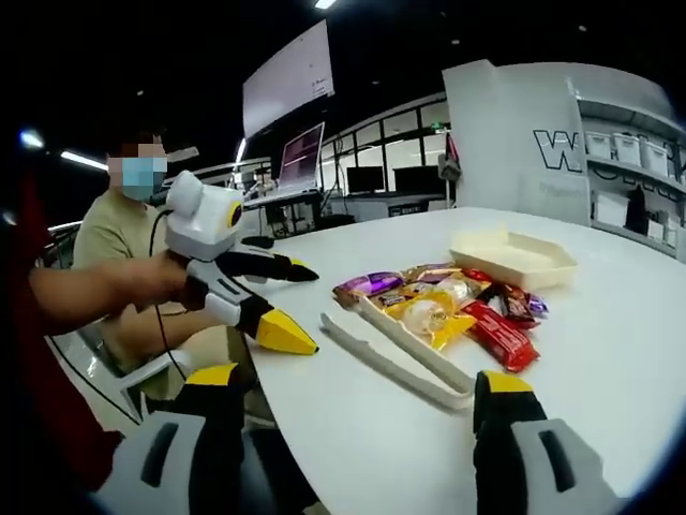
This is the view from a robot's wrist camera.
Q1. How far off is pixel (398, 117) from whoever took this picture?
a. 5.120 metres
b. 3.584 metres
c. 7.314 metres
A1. b

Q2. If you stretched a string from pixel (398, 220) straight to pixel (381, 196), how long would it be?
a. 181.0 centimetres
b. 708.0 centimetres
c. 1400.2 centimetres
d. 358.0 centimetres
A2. a

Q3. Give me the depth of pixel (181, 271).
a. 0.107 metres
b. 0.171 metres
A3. b

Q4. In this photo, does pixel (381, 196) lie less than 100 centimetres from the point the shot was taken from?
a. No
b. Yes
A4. a

